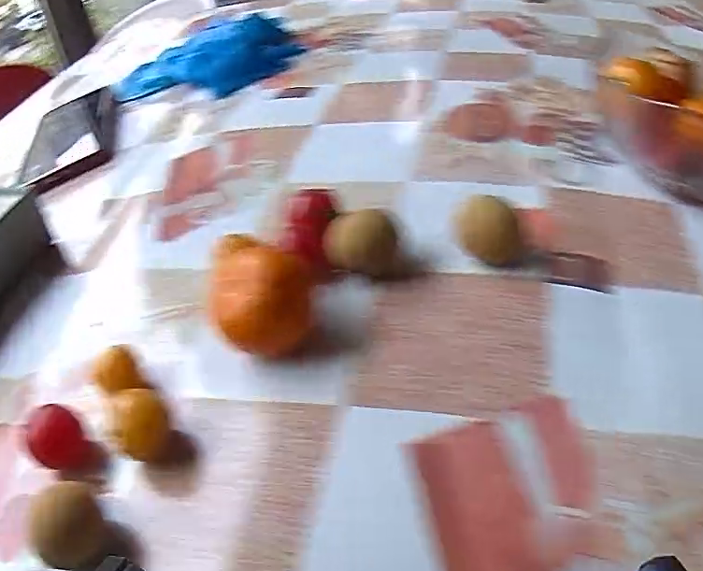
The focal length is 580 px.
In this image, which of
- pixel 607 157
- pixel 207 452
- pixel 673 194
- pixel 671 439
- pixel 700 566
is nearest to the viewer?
pixel 700 566

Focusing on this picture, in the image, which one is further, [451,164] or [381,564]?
[451,164]

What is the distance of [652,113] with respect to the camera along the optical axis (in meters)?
0.213

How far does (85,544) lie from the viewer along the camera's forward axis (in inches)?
5.52

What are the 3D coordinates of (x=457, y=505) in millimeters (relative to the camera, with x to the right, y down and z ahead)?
(29, 59, 146)

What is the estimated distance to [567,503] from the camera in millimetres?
140

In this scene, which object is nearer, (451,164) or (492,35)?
(451,164)

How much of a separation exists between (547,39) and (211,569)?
1.461ft

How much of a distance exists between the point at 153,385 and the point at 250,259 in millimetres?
59

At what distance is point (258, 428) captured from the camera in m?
0.176

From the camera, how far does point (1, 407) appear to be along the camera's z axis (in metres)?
0.204

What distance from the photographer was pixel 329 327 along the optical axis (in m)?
0.204

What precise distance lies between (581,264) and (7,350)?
0.250 m

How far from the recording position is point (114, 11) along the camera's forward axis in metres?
1.480

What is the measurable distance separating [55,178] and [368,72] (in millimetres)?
227

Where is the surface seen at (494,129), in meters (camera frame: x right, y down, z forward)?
(0.077, -0.088, 0.304)

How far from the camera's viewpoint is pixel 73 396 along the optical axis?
201 mm

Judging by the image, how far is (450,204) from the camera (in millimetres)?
252

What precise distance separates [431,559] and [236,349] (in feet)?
0.341

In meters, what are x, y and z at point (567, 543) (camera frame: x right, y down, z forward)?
(0.057, 0.066, 0.132)

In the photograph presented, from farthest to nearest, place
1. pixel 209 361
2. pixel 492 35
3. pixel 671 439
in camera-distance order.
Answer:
1. pixel 492 35
2. pixel 209 361
3. pixel 671 439

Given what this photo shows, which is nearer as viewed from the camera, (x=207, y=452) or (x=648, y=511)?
(x=648, y=511)

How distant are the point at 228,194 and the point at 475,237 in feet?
0.451
